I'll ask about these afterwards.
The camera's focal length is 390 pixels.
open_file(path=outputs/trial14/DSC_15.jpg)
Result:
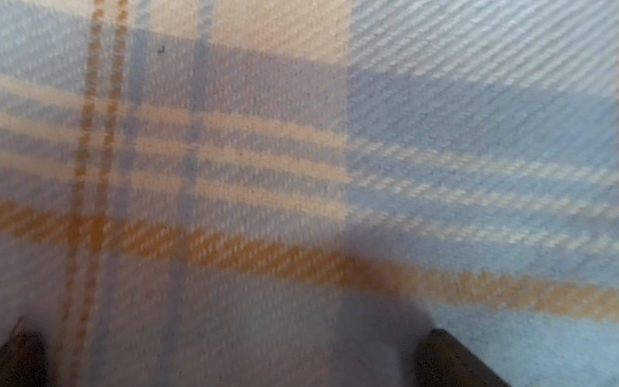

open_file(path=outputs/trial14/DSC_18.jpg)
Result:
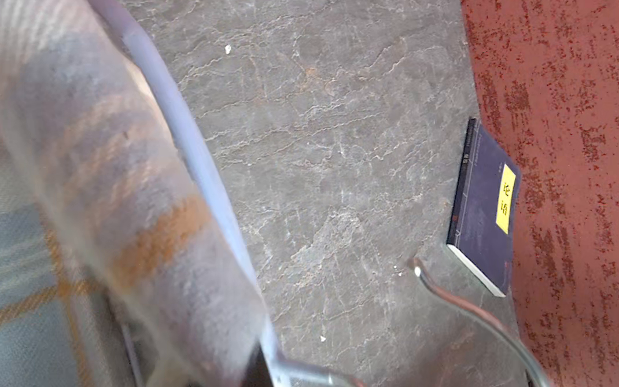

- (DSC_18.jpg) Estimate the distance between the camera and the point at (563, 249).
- 65.9 cm
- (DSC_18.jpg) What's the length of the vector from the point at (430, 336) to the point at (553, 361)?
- 30.5 cm
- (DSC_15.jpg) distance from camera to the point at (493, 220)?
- 10.6 cm
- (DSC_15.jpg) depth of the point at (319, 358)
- 10.2 cm
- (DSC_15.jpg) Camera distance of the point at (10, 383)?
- 7.7 cm
